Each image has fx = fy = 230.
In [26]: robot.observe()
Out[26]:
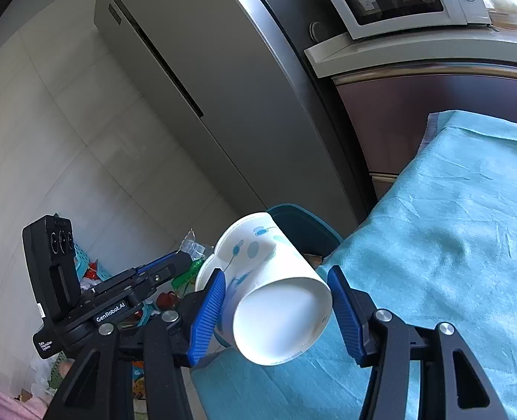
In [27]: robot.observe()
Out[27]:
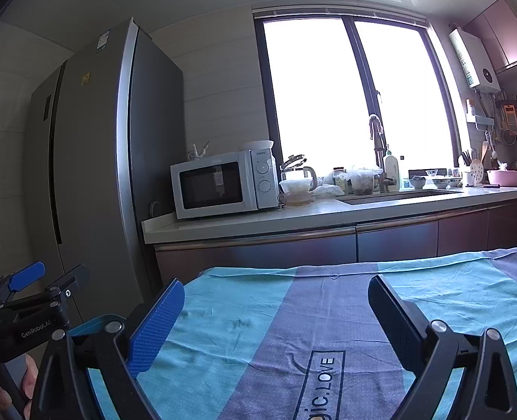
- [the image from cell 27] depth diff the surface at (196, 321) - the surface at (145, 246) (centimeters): -45.8
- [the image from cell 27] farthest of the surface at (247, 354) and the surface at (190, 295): surface at (190, 295)
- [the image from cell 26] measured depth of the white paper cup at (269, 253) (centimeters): 10.9
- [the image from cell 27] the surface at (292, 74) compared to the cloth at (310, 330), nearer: cloth at (310, 330)
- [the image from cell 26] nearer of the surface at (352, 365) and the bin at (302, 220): surface at (352, 365)
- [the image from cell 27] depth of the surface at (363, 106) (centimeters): 125.1
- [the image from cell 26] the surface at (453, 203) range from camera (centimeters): 13.4
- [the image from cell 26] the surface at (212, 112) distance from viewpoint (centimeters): 77.1
